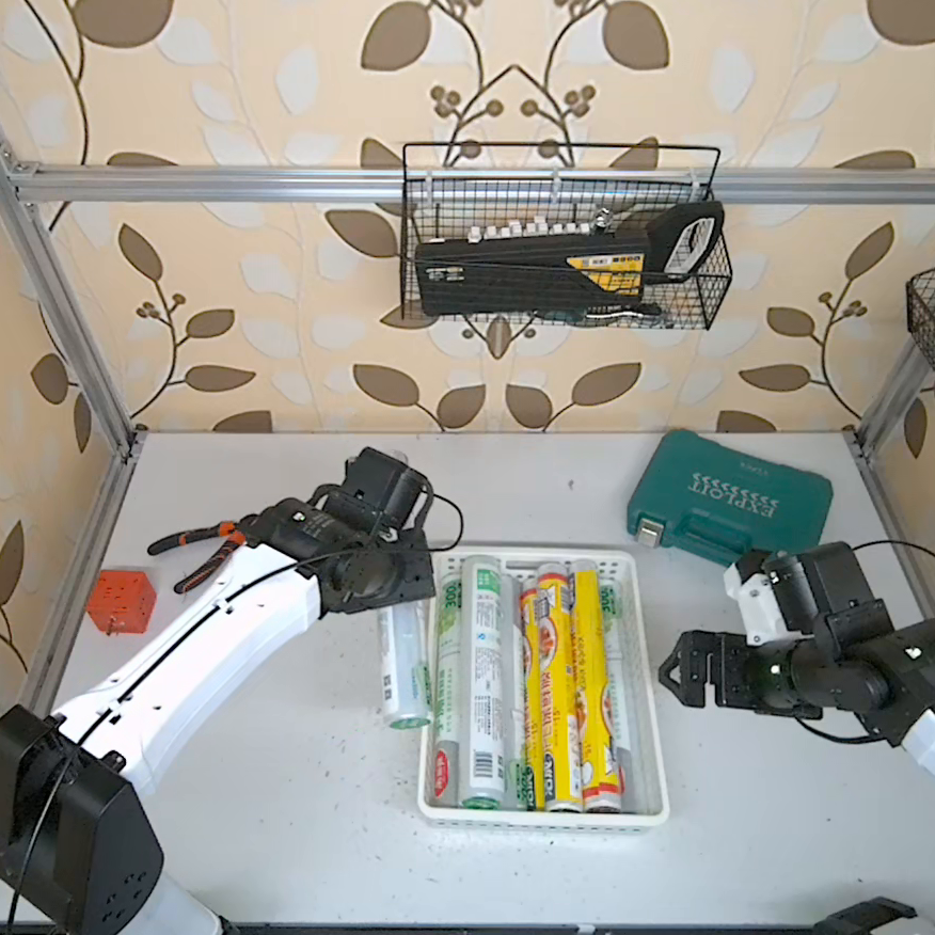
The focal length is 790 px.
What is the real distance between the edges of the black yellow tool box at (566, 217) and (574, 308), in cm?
9.5
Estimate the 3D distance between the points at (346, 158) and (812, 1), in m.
0.52
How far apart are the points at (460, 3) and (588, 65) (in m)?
0.15
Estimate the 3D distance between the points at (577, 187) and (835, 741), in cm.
65.5
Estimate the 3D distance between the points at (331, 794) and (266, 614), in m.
0.45
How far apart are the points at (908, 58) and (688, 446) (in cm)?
52.6
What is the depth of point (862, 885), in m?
0.81
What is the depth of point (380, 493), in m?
0.62
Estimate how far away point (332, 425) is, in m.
1.26
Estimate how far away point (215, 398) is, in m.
1.21
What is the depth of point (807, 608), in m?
0.61
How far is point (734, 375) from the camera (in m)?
1.18
